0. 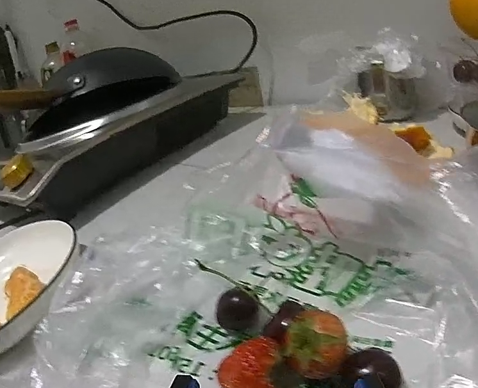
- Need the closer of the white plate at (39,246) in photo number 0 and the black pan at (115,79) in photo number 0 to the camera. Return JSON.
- {"value": "white plate"}
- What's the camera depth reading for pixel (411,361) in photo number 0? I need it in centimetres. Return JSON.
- {"value_cm": 17.4}
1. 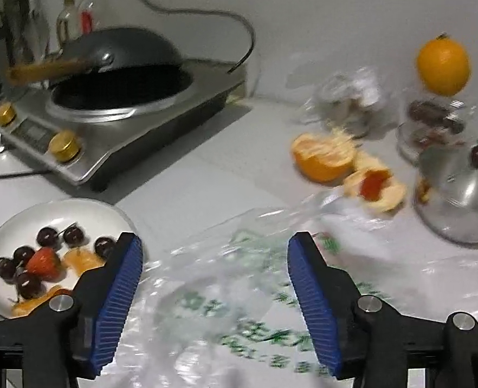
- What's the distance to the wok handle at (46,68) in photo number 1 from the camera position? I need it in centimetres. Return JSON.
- {"value_cm": 36.8}
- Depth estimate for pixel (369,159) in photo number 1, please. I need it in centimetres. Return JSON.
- {"value_cm": 49.7}
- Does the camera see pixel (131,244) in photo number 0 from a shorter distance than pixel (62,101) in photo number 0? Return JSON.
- {"value": true}
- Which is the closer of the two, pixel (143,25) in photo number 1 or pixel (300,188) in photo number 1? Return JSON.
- {"value": "pixel (300,188) in photo number 1"}
